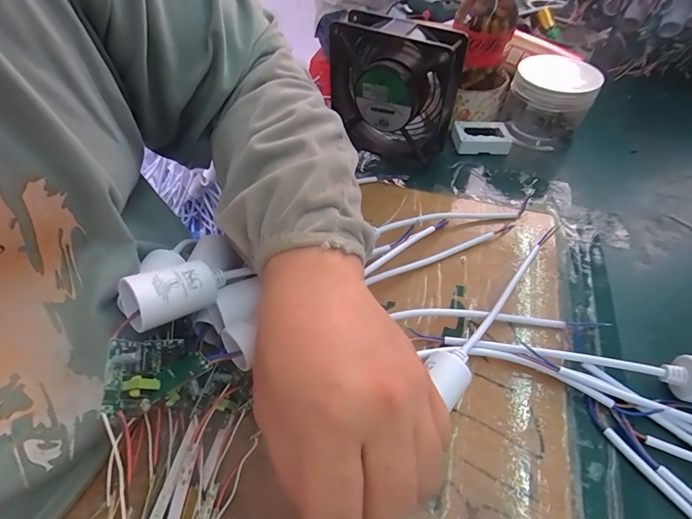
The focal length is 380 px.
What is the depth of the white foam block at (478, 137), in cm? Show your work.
Edge pixels: (451, 137), (513, 138)
Actual span ≈ 6.7 cm
Apparent span = √((513 - 451)² + (138 - 137)²) = 62 px
Distance = focal length × actual span / apparent span = 380 × 6.7 / 62 = 41.1 cm
